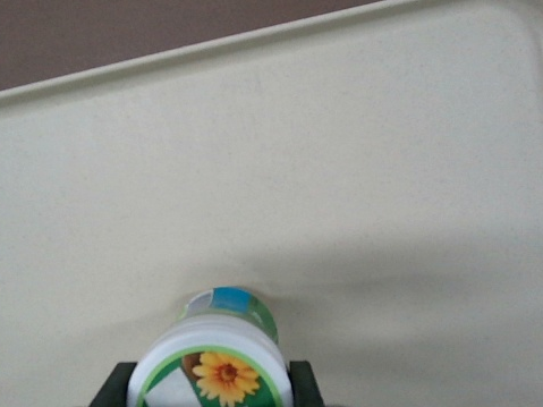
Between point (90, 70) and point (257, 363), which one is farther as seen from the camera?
point (90, 70)

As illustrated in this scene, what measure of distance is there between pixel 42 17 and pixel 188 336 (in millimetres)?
184

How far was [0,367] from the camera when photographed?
0.22m

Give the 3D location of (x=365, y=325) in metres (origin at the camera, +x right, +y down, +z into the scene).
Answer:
(0.048, 0.063, 0.226)

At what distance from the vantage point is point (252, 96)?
221 mm

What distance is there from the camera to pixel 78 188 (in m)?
0.22

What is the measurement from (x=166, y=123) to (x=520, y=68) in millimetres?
177

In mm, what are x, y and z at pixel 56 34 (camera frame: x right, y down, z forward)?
(-109, -86, 218)

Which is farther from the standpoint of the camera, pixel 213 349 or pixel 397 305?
pixel 397 305

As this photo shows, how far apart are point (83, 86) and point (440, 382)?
0.24 m

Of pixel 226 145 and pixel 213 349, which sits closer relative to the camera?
pixel 213 349

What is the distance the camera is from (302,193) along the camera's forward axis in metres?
0.22

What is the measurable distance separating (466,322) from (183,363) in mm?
160

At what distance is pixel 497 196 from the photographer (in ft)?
0.74

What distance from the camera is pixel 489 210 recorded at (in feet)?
0.74

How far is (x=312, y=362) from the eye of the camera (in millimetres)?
225

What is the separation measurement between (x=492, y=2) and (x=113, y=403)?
0.785 feet

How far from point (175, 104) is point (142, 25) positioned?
4.3cm

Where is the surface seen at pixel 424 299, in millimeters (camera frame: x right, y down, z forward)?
(78, 50, 227)

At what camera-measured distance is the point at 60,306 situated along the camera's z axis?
0.22 metres

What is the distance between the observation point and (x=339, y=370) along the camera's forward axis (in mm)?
226
